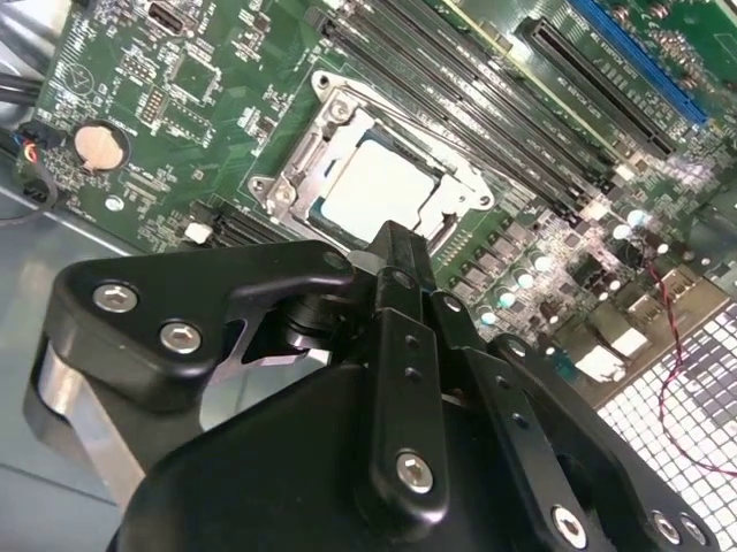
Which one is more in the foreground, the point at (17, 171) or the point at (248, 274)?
point at (248, 274)
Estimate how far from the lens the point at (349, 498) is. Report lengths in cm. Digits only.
6.3
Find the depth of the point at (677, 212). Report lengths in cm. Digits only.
23.6
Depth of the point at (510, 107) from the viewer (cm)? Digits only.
20.4
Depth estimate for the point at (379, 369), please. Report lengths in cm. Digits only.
8.0
